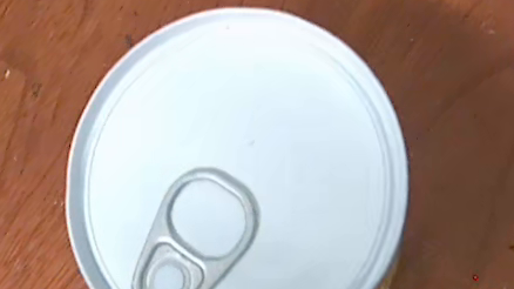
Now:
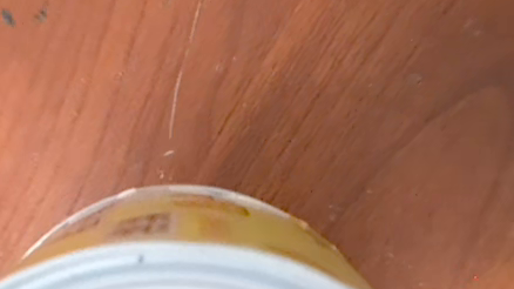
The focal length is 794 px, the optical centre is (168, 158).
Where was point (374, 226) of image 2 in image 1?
[417, 181]
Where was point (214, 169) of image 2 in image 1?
hidden
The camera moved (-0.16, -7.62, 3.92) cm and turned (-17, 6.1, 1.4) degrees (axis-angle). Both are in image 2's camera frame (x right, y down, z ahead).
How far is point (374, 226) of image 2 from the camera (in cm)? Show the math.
Same point in image 1: (417, 181)
Lens distortion: small
With the camera's turn undone = (417, 181) rotated by (17, -6.1, -1.4) degrees = (331, -63)
Disparity in y = -63 − 226 = -289 px
Pixels from centre = -63 − 158 = -221 px
Depth = (focal length × move down − pixels from centre × move ahead) ÷ disparity = (794 × (-7.62) − (-221) × 3.92) ÷ (-289) = (-6050.28 − (-866.32)) ÷ (-289) = -5183.96 ÷ (-289) = 17.9 cm
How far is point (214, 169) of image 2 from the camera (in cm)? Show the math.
Same point in image 1: hidden, so can't triangulate
Depth ≈ 18.6 cm
